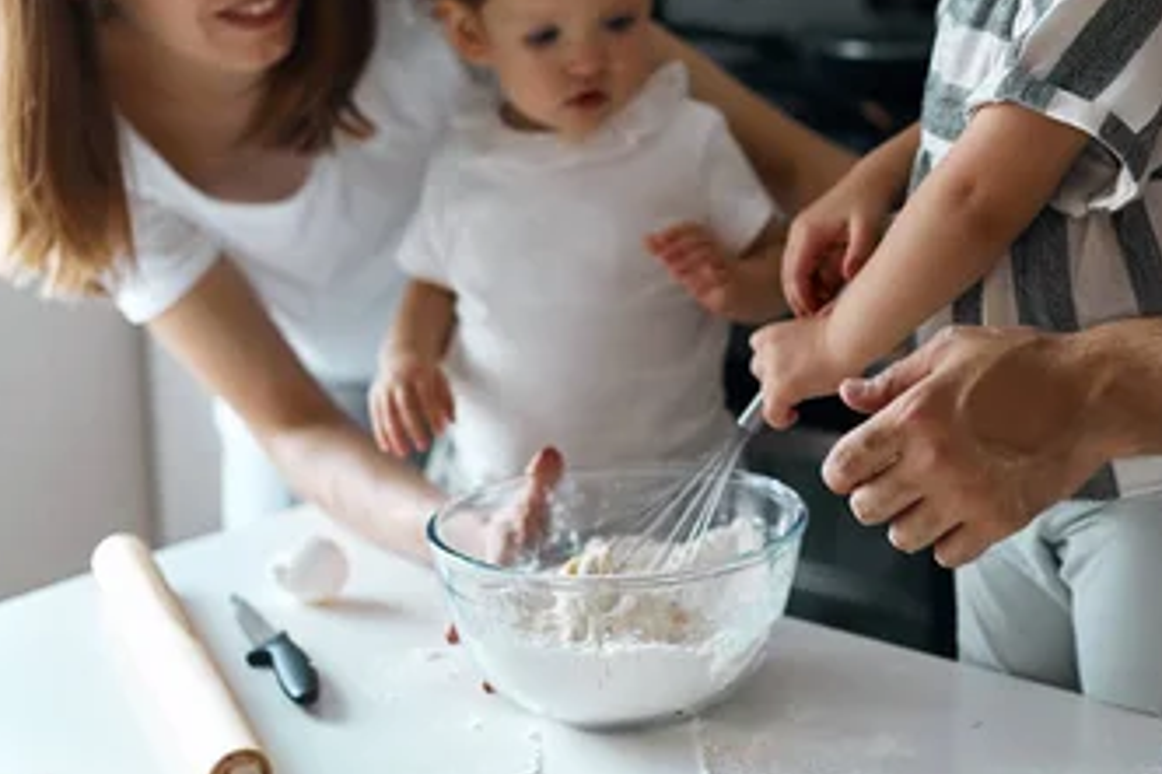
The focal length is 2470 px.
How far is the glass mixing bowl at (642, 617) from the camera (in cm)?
130.7
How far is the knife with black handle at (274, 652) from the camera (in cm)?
140.6
